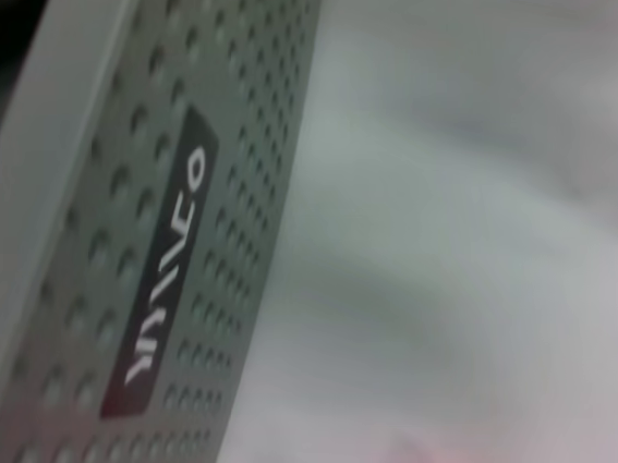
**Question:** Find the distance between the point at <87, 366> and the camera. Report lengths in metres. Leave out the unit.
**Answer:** 0.105

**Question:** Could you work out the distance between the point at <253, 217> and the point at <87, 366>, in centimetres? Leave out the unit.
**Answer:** 8.3

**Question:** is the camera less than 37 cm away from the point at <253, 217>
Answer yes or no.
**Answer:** Yes

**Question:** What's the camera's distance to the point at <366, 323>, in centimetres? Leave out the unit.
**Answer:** 22.1

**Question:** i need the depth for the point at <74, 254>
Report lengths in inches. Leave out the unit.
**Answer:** 3.7

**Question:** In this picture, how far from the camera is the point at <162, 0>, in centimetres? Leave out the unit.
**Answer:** 10.4

